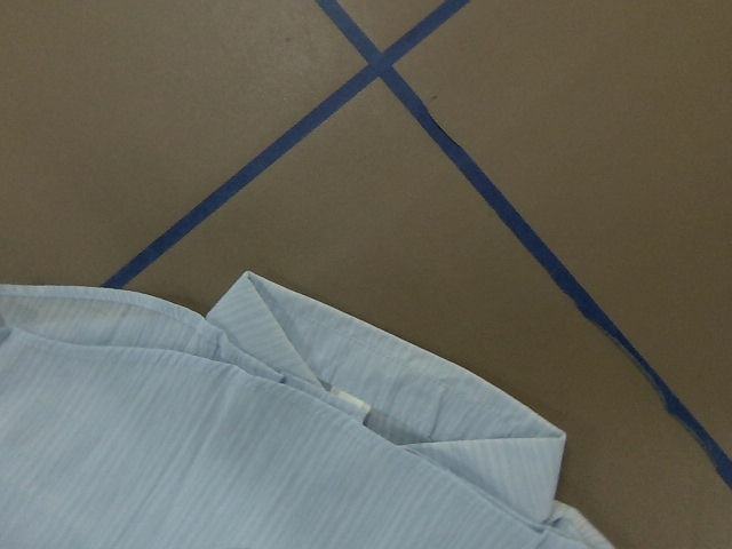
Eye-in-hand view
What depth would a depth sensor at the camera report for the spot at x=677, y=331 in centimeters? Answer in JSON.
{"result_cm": 29.2}
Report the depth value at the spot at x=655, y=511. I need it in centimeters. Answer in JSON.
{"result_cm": 28.5}
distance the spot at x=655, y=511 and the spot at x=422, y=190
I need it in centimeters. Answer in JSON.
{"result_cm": 21.9}
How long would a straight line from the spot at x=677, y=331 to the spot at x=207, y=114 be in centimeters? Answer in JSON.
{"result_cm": 30.5}
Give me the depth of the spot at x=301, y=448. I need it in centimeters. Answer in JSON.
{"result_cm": 30.1}
